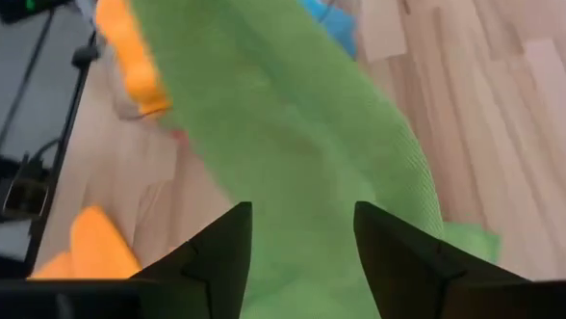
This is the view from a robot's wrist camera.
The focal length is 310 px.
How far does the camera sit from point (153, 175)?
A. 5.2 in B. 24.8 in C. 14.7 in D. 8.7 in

C

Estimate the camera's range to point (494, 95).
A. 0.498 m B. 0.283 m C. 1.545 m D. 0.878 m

B

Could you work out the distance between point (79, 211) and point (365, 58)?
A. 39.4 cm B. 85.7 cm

A

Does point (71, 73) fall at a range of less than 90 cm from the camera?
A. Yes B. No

A

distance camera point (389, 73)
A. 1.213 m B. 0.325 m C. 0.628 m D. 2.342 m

B

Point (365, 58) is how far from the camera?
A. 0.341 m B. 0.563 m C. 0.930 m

A

